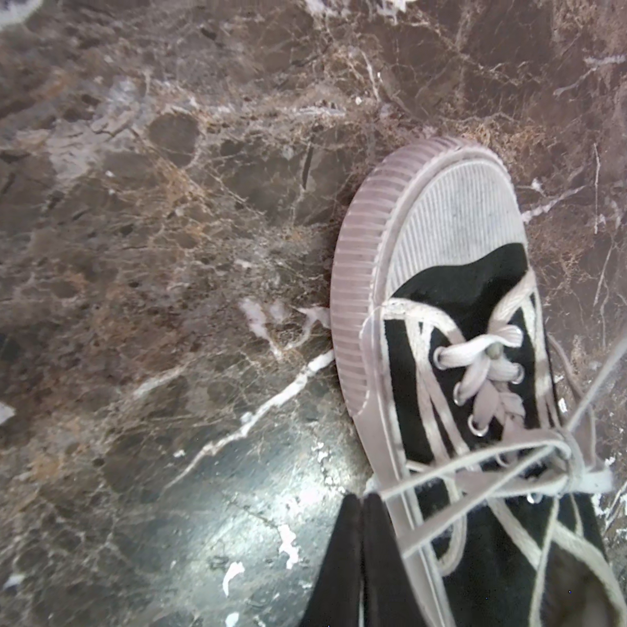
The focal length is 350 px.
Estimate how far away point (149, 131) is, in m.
0.122
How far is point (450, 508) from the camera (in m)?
0.126
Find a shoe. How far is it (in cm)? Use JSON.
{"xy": [489, 471], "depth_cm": 13.0}
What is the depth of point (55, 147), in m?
0.111
